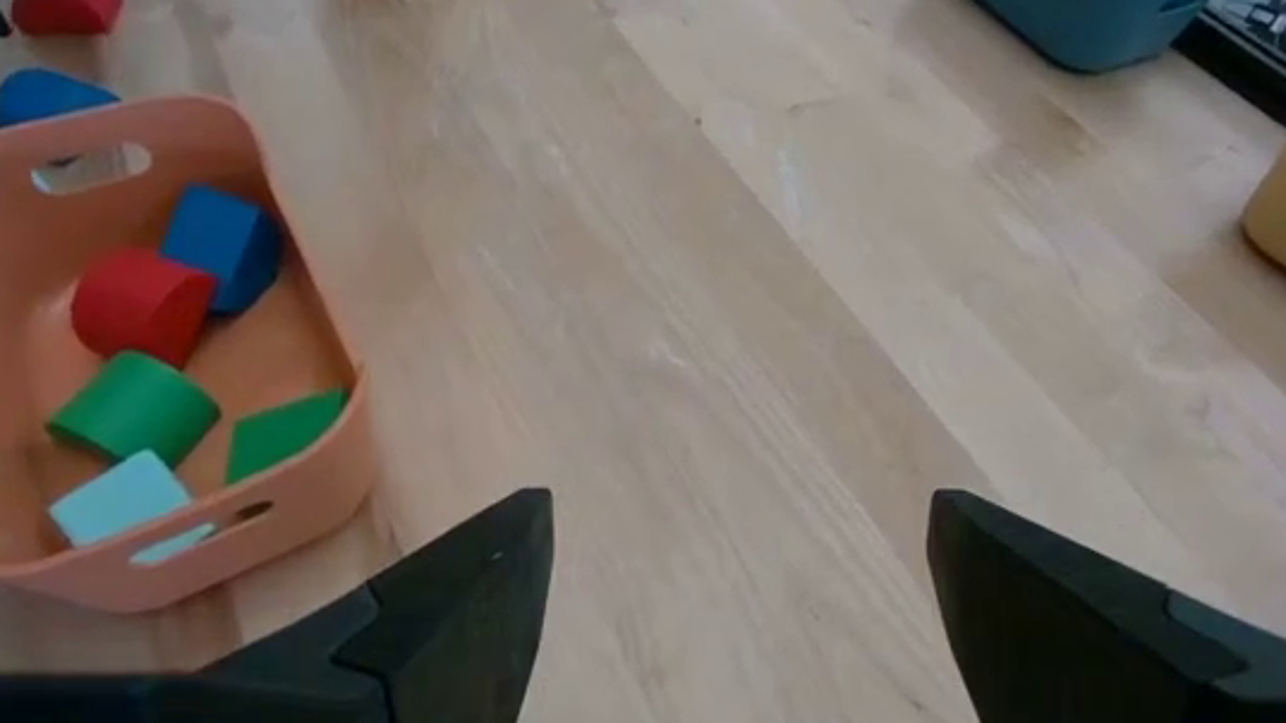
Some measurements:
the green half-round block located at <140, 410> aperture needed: 3.4 cm.
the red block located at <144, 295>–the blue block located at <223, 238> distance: 3.3 cm.
